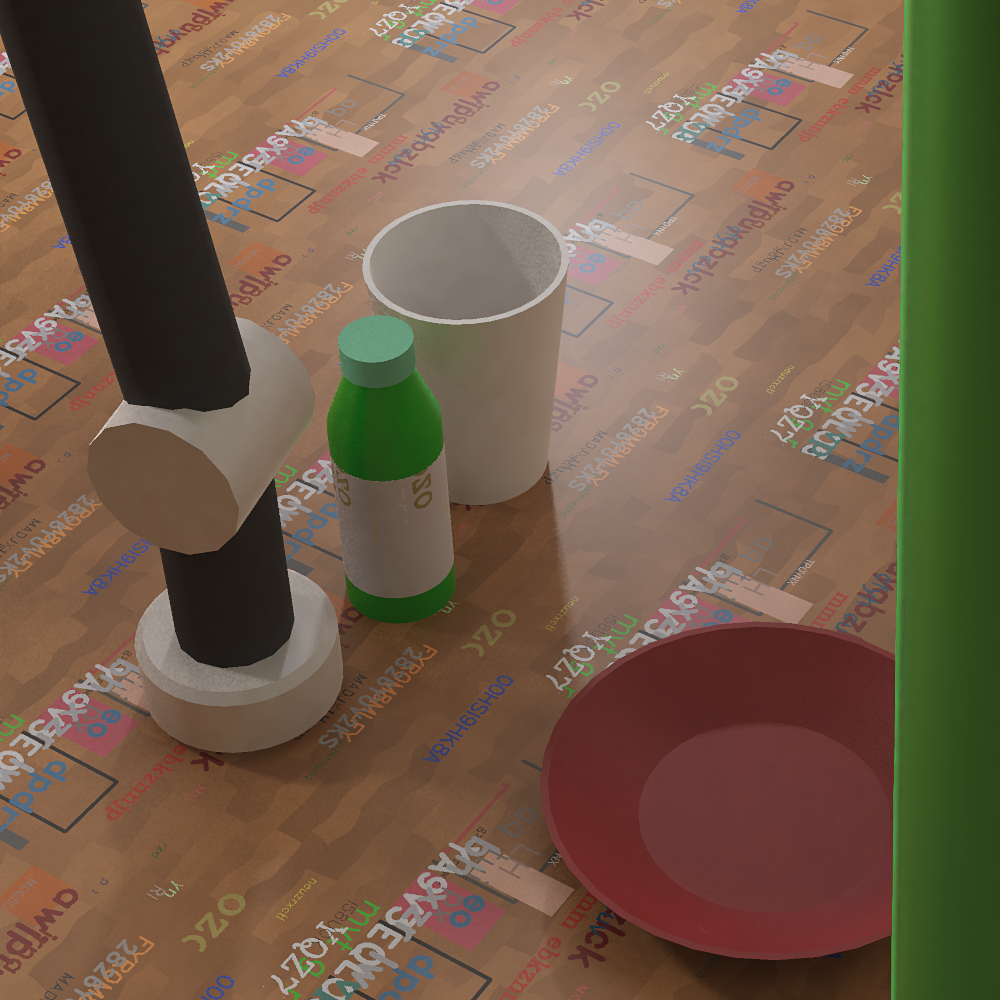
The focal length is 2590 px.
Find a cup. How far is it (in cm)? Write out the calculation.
Location: (481, 356)
Opposite edges: (439, 204), (545, 466)
Apparent size = √((545 − 439)² + (466 − 204)²) = 283 px
Actual size ≈ 12.6 cm
Depth = focal length × actual size ÷ apparent size = 2590 × 12.6 ÷ 283 = 115.3 cm
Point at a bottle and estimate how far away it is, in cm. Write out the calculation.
Location: (389, 476)
Opposite edges: (332, 474), (445, 463)
Apparent size = √((445 − 332)² + (474 − 463)²) = 114 px
Actual size ≈ 4.6 cm
Depth = focal length × actual size ÷ apparent size = 2590 × 4.6 ÷ 114 = 104.5 cm
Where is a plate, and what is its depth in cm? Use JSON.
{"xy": [734, 789], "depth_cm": 101.4}
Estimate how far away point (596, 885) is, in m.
0.96
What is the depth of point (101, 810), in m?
1.03
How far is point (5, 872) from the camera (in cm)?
100.6
